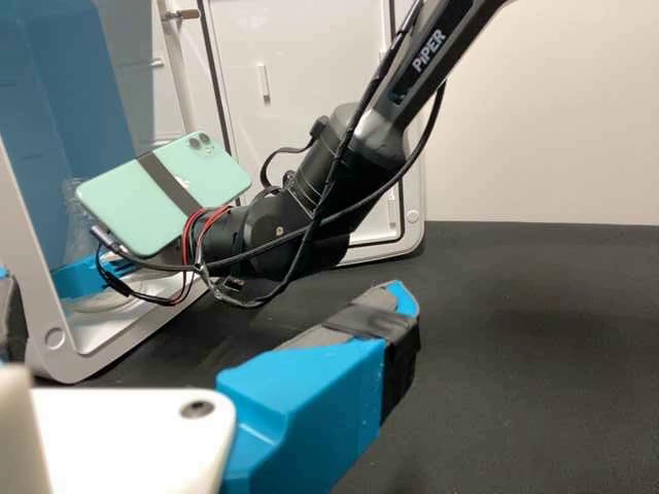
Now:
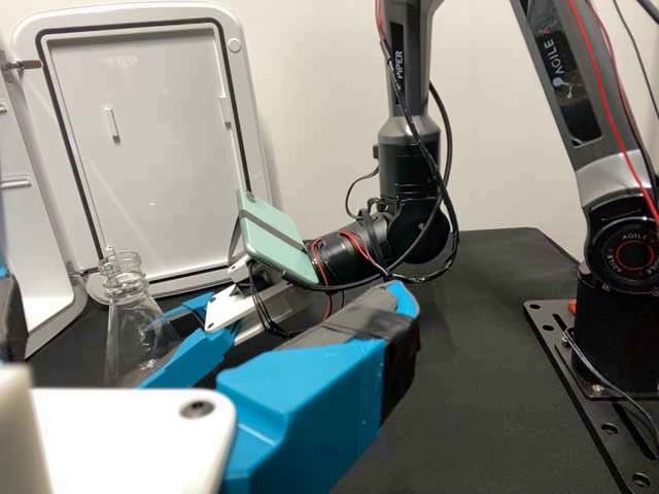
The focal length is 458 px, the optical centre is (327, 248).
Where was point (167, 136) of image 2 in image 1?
[317, 97]
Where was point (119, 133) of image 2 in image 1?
[270, 92]
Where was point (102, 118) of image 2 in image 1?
[254, 75]
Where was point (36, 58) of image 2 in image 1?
[195, 7]
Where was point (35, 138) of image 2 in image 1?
[188, 94]
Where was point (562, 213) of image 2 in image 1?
out of view
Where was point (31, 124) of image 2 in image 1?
[186, 79]
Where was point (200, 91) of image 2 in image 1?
[358, 45]
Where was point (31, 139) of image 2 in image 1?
[185, 95]
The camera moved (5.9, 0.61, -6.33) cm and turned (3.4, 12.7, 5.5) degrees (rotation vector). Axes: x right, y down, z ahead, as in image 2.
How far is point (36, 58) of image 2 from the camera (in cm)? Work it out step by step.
In image 1: (195, 7)
Lens distortion: too large to triangulate
Estimated depth ≈ 52.3 cm
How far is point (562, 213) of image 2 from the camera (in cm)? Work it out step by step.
In image 1: out of view, so can't triangulate
Estimated depth ≈ 77.2 cm
